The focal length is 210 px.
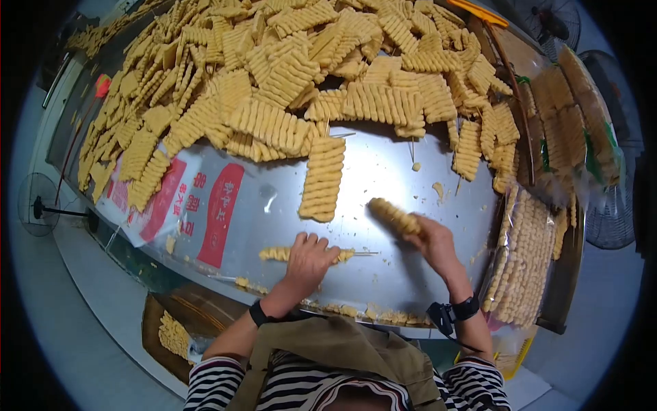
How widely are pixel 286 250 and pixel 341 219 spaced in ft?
0.45

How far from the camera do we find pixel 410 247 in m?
0.44

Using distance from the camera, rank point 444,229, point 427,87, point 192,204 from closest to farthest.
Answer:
point 444,229, point 427,87, point 192,204

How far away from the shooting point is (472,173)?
43.8 cm

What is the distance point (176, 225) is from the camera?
444 millimetres

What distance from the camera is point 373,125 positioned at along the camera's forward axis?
0.47 m

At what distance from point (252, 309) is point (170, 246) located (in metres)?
0.32

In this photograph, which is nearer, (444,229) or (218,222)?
(444,229)

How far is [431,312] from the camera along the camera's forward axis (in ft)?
1.03

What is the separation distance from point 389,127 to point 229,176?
40.1 centimetres

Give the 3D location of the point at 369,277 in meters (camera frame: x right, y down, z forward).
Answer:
(0.087, 0.155, 0.431)

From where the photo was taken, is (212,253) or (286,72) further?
(212,253)

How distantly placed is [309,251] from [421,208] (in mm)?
278

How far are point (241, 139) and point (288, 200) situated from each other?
17.9cm

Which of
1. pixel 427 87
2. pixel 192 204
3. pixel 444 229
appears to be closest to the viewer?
pixel 444 229

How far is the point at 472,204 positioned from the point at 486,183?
0.270 ft

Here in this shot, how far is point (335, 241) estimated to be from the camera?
43.9 centimetres

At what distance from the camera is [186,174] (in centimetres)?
46.3

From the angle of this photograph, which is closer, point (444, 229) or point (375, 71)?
point (444, 229)

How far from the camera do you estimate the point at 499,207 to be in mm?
428

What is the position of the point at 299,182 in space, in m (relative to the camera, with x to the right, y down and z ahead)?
(-0.064, -0.049, 0.449)

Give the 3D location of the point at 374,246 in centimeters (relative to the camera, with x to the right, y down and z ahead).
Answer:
(9.6, 8.6, 43.9)

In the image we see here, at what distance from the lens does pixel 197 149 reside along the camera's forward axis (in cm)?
46.5
